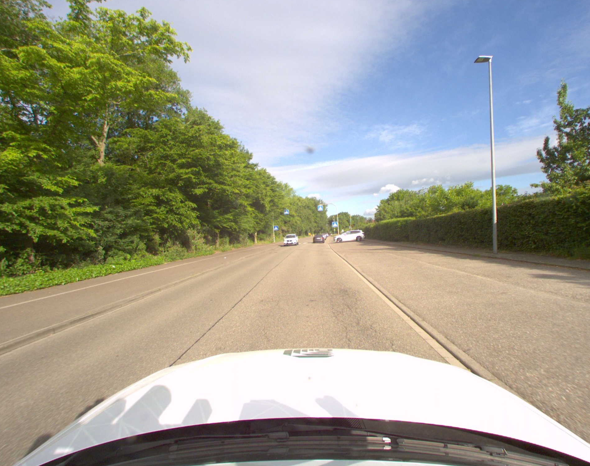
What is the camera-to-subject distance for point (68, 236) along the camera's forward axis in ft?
36.8

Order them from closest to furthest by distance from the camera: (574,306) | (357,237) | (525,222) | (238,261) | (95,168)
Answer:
1. (574,306)
2. (525,222)
3. (238,261)
4. (95,168)
5. (357,237)

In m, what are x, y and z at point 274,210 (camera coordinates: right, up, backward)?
(-3.60, 3.93, -52.95)

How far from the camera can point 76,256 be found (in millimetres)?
12600

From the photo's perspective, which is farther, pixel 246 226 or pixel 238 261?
pixel 246 226

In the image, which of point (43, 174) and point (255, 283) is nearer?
point (255, 283)

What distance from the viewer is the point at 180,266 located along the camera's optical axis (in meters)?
15.7

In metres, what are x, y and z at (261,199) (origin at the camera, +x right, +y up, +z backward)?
(-4.81, 4.89, -44.45)

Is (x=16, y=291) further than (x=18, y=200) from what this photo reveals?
No

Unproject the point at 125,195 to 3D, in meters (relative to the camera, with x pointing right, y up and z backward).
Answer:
(-10.15, 2.20, -18.41)

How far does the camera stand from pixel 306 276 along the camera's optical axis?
10182mm

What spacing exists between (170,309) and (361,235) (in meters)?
39.4

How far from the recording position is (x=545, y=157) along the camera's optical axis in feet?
43.0

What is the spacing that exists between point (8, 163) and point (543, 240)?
18571 mm

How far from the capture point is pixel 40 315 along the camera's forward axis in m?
6.35

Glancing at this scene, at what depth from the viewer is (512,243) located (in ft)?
42.8

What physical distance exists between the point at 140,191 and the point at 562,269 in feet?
65.1

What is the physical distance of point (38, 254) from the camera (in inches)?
492

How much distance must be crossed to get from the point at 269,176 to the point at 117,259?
39.5m

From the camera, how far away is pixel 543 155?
1281cm

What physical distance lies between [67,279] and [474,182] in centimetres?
2392

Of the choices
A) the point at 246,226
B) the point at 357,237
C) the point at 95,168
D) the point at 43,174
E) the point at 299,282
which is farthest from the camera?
the point at 357,237

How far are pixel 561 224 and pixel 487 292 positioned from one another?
262 inches
